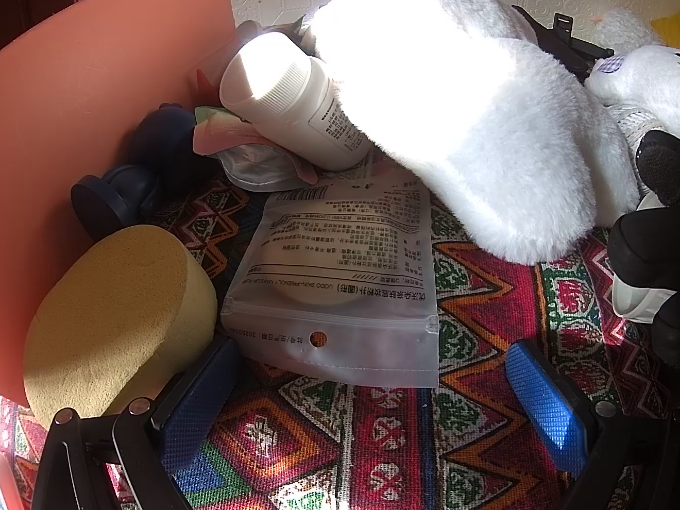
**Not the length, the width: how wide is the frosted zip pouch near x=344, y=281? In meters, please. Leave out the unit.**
0.08

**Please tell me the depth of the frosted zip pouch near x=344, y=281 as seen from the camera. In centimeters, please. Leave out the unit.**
11

